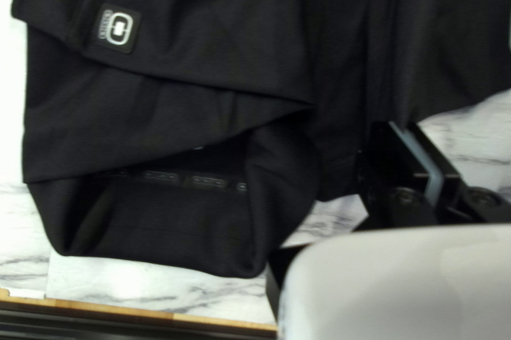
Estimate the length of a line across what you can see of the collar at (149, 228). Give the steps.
Actual size: about 16.0 cm
Endpoints: (57, 252), (318, 185)
Size in pixels = sqrt((318 - 57)^2 + (252 - 185)^2) = 269 px
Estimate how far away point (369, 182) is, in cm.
13.4
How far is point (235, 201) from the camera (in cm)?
26.4
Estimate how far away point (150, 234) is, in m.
0.260
